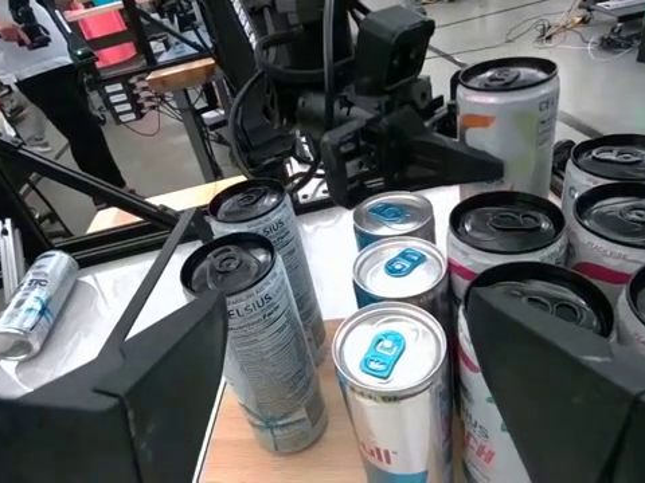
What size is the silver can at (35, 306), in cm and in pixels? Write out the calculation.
True span ≈ 15.8 cm
Endpoints: (2, 357), (70, 256)
Apparent span = √((70 − 2)² + (357 − 256)²) = 122 px
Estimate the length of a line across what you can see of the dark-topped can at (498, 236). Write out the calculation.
True span ≈ 5.8 cm
Endpoints: (448, 254), (561, 215)
Apparent span = √((561 − 448)² + (254 − 215)²) = 120 px
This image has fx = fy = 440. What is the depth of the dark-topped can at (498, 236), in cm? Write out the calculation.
Depth = focal length × true span ÷ apparent span = 440 × 5.8 ÷ 120 = 21.3 cm
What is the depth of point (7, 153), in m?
0.57
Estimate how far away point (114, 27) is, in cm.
175.5
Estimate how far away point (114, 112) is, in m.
1.82
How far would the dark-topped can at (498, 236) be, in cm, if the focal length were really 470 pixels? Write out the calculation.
Depth = focal length × true span ÷ apparent span = 470 × 5.8 ÷ 120 = 22.7 cm
